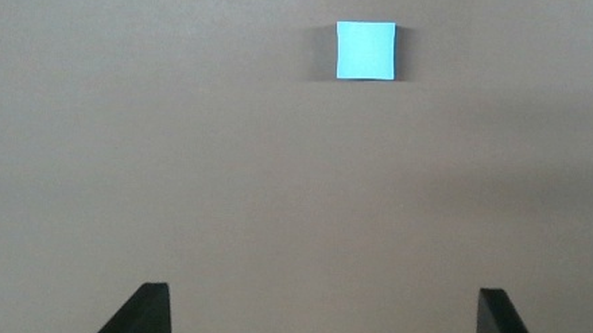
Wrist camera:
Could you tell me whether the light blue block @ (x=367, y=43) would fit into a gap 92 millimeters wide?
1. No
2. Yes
2.
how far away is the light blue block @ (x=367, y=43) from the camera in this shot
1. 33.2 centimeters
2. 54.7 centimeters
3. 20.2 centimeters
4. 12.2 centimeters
2.
